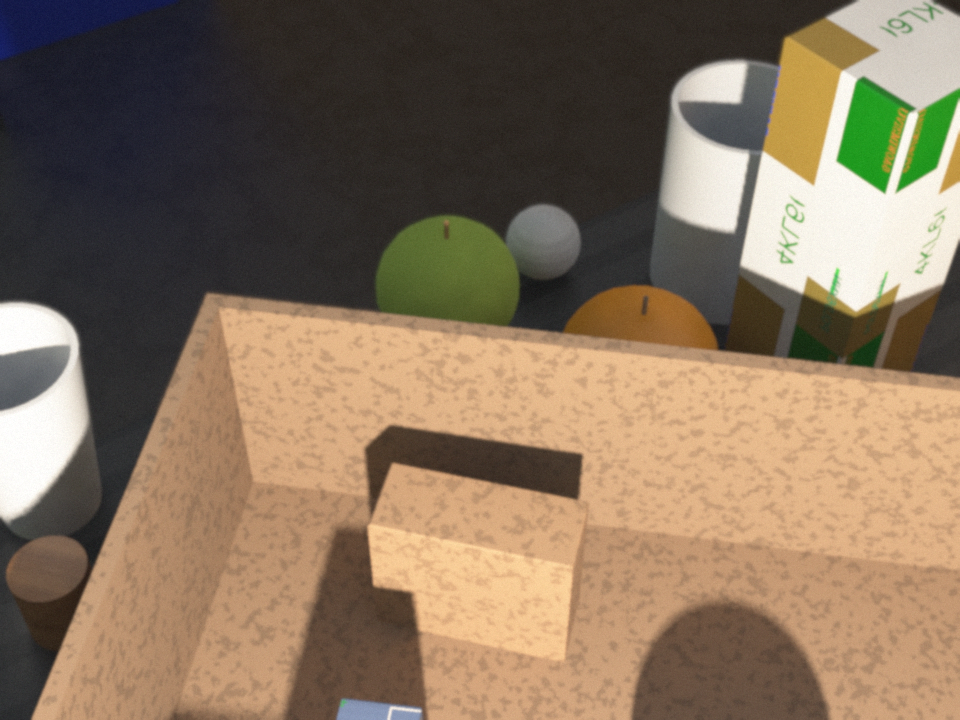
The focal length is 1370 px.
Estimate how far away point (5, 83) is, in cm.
213.6
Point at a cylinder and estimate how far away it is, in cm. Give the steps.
Location: (49, 586)
Endpoints: (27, 625), (63, 537)
Apparent size = √((63 - 27)² + (625 - 537)²) = 95 px
True size ≈ 3.9 cm
Depth = focal length × true size / apparent size = 1370 × 3.9 / 95 = 56.2 cm
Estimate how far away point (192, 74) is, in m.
2.15
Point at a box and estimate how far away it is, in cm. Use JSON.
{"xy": [855, 190], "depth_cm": 54.7}
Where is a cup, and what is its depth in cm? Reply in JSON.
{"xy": [44, 427], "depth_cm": 56.5}
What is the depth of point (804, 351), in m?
0.62
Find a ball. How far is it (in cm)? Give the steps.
Location: (543, 242)
Endpoints: (528, 209), (560, 274)
Apparent size = √((560 - 528)² + (274 - 209)²) = 72 px
True size ≈ 3.8 cm
Depth = focal length × true size / apparent size = 1370 × 3.8 / 72 = 72.3 cm
